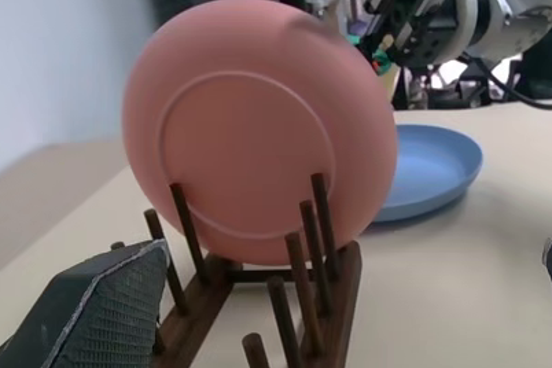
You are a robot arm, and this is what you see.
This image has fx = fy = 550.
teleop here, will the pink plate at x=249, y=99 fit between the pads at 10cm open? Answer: no
